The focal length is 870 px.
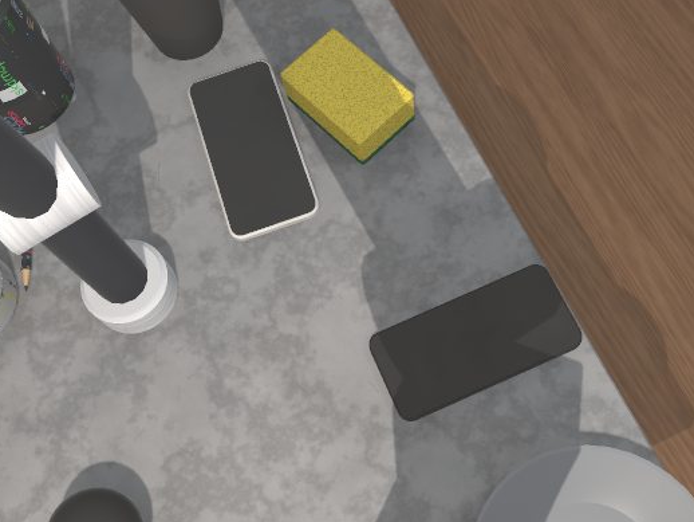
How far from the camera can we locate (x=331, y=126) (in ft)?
2.34

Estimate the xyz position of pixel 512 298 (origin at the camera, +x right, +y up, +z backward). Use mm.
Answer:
(126, -29, -662)

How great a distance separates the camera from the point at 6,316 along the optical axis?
0.70 m

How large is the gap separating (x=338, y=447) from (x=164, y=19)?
1.210 feet

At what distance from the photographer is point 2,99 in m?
0.71

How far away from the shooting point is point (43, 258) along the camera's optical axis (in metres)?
0.72

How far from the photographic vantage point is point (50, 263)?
72.2 cm

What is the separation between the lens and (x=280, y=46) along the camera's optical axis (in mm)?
776

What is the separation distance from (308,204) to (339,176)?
0.04 m

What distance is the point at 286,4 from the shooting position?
2.597 feet

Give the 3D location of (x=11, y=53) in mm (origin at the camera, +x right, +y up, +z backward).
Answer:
(-259, 160, -679)

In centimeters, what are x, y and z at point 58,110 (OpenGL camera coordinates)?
(-25.0, 13.0, -75.9)

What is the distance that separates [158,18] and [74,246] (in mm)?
239

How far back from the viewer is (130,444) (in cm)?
66.0

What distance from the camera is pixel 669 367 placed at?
1.27 m

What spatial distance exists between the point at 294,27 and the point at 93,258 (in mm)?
310
